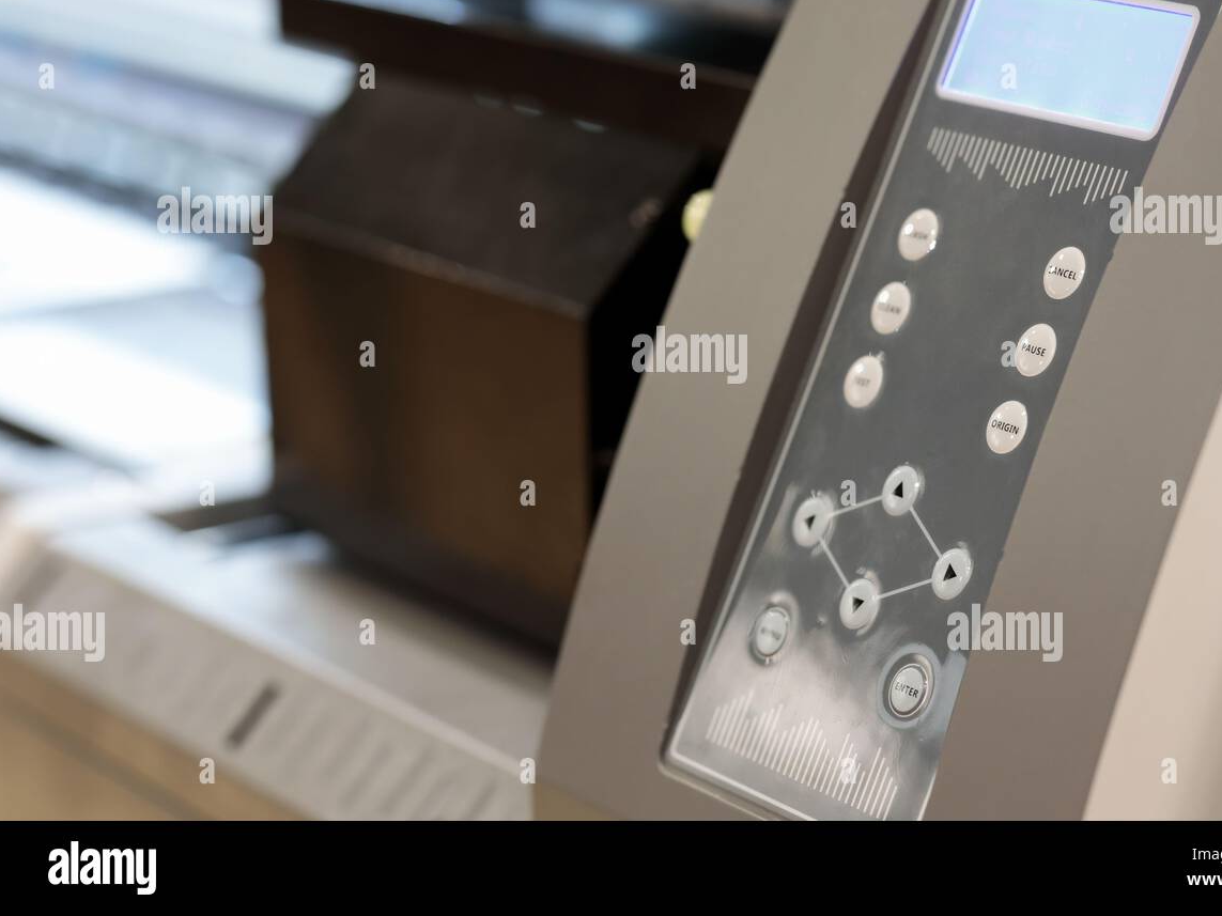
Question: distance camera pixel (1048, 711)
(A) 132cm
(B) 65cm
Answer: (B)

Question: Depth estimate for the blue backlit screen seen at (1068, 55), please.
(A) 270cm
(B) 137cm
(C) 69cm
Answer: (C)

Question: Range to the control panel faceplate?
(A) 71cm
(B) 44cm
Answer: (A)

